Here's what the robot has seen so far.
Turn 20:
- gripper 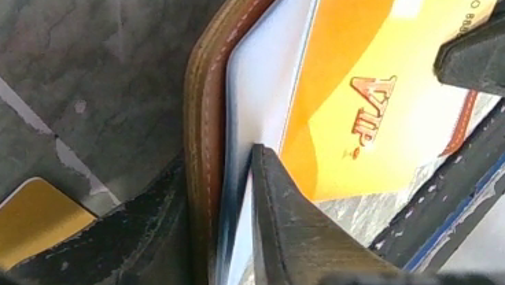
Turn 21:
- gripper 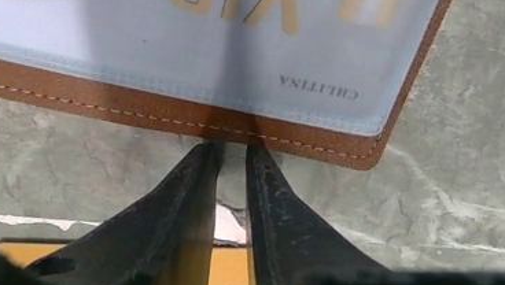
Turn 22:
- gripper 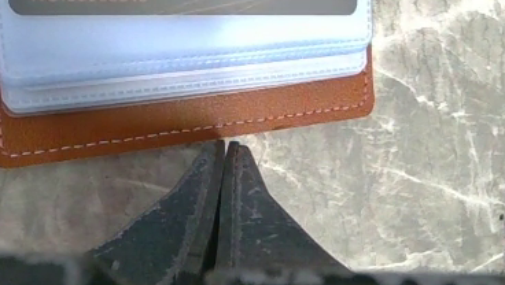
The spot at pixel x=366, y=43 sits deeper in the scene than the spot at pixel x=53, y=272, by 4.9 inches.
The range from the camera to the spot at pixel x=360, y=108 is 6.7 inches.
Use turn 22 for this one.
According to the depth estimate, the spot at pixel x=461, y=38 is 7.4 inches from the camera.
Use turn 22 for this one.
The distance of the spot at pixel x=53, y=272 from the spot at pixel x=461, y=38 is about 7.0 inches.
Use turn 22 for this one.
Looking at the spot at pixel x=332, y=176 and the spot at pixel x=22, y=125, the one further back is the spot at pixel x=332, y=176.
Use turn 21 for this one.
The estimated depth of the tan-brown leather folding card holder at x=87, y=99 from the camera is 5.4 inches.
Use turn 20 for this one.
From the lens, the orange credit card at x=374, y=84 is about 7.1 inches away.
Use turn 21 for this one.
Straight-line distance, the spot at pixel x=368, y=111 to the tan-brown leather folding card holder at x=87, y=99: 2.5 inches.
